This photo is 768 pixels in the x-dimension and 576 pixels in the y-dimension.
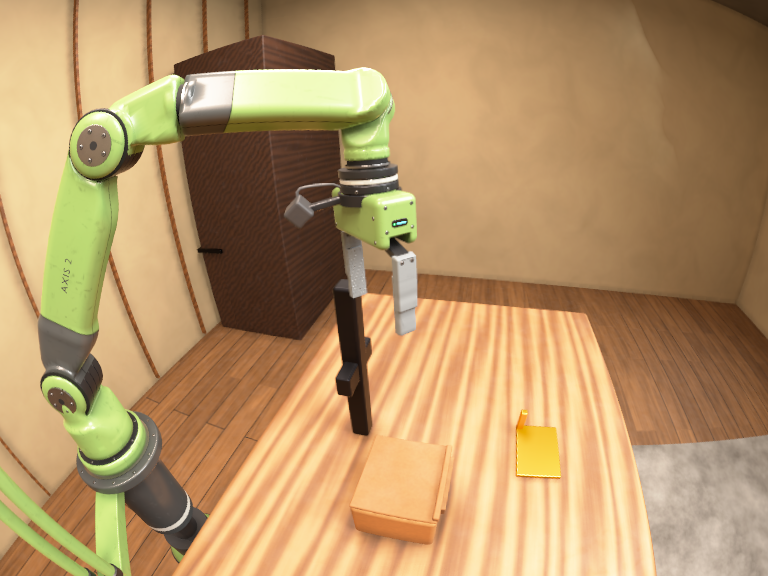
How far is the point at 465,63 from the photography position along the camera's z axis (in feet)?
7.189

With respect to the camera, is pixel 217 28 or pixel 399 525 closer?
pixel 399 525

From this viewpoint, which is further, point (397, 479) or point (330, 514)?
point (330, 514)

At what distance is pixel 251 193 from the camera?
1847mm

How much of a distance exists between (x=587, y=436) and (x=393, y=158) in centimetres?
248.9

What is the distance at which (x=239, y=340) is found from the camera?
2.277 m

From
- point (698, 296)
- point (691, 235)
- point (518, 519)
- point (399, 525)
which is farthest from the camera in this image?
point (698, 296)

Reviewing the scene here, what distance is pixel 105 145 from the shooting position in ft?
0.777

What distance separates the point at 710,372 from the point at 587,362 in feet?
6.149

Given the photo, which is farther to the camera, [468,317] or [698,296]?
[698,296]

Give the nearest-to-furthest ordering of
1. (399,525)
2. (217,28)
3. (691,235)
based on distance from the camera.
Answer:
1. (399,525)
2. (217,28)
3. (691,235)

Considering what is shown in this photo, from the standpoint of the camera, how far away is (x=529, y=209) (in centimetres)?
258.2

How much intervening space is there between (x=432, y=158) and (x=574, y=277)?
1553 millimetres

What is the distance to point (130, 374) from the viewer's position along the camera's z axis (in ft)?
5.453

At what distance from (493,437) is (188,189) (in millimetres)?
2254

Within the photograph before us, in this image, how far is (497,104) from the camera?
227.8 cm

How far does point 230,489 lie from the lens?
1.804ft

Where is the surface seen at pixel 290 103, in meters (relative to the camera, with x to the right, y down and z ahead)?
(-0.086, -0.170, 0.288)

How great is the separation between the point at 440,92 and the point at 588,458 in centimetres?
253.0

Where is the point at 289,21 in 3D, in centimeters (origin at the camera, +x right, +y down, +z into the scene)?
(-78.9, -222.5, 229.8)

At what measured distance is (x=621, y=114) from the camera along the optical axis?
2.018 m

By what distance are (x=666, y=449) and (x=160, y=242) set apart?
303.6cm

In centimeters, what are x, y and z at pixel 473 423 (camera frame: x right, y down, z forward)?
(18.8, 28.5, 69.1)
